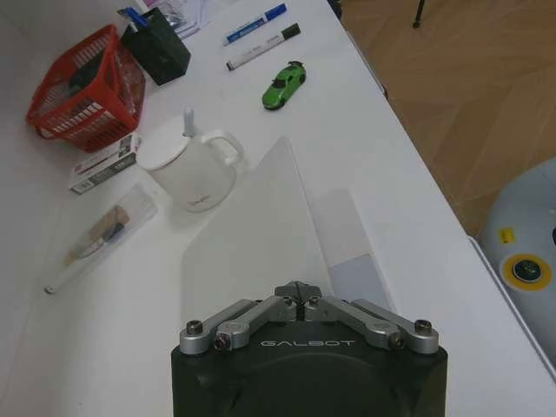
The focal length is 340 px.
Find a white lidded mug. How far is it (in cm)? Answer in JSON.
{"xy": [191, 169], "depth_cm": 39.9}
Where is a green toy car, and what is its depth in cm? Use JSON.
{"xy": [285, 85], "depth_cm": 49.2}
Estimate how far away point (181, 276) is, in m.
0.408
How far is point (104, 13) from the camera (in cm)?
69.1
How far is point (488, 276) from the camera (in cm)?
27.4
